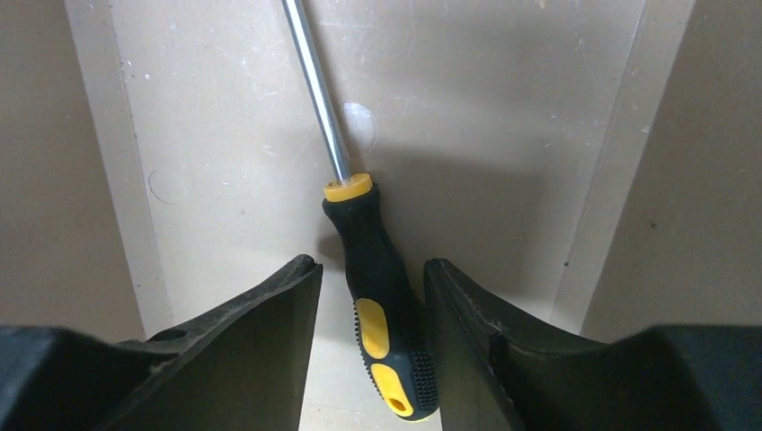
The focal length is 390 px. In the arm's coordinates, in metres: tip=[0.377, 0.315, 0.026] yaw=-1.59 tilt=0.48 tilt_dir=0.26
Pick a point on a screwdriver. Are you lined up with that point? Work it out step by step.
Screwdriver: at (387, 304)
Spot straight below the gripper: (370, 262)
Offset right in the picture ~ 0.009 m
Offset up in the picture ~ -0.008 m
Picture right, in the arm's axes = (cos(yaw), sin(yaw)) = (cos(-1.59), sin(-1.59)) = (-0.019, -1.000)
Picture up, in the arm's axes = (-sin(yaw), cos(yaw)) = (1.000, -0.019)
Move = offset right * picture right + offset up * picture up = 0.009 * (-0.019, -1.000) + (-0.008) * (1.000, -0.019) = (-0.008, -0.009) m
New position = tip + move = (0.377, 0.315) + (-0.008, -0.009) = (0.369, 0.306) m
Length of the move = sqrt((-0.008)**2 + (-0.009)**2) = 0.012 m
Lined up (within 0.02 m)? 0.012 < 0.02, so yes
